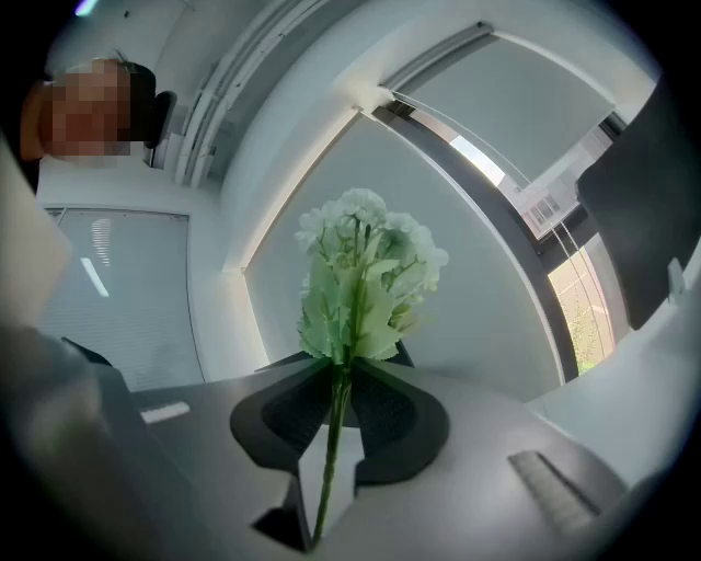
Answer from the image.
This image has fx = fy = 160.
Determine whether pixel (256, 151) or pixel (473, 202) is closer to the camera. -> pixel (473, 202)
Determine whether pixel (226, 287) or pixel (296, 215) is closer to the camera. -> pixel (296, 215)
the camera and pixel (445, 351) less than 50 centimetres apart? Reply YES or NO. -> YES
How far does the camera sit from pixel (451, 240) (centimetres)? Roughly is fine. Say it as you would aloud. -> thirty-six centimetres
How far back from the lens is pixel (483, 312) (centimetres)? Roughly is fine. Say it as you would aloud. -> thirty-one centimetres
How much is the distance from pixel (226, 287) to pixel (483, 312) (centimetres)? Roughly is fine. Say it as you would aloud. -> one hundred thirty-eight centimetres
